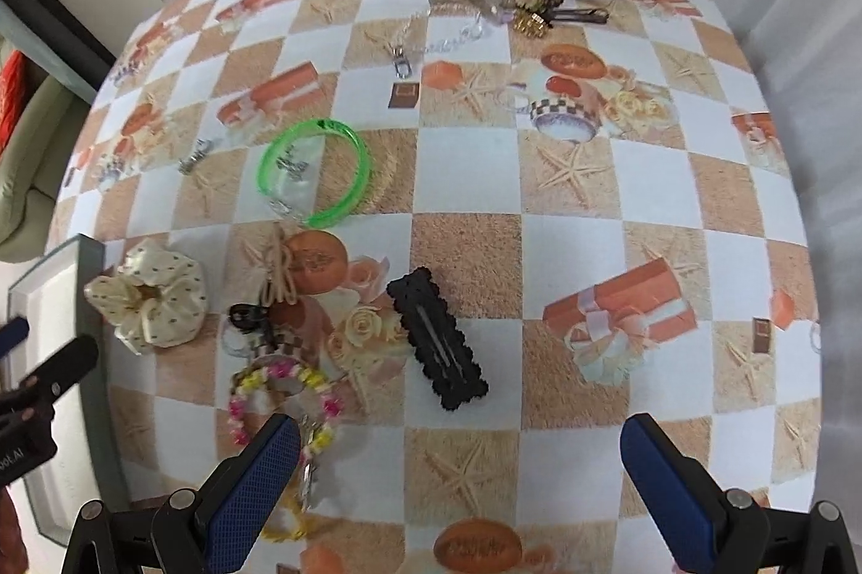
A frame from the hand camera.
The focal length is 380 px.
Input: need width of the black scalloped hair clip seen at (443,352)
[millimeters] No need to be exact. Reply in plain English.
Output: The breadth of the black scalloped hair clip seen at (443,352) is about 27 millimetres.
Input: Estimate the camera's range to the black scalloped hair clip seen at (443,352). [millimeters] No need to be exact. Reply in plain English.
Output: The black scalloped hair clip seen at (443,352) is at a depth of 206 millimetres.
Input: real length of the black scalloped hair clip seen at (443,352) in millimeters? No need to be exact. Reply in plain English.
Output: Measured end to end, the black scalloped hair clip seen at (443,352) is approximately 78 millimetres.
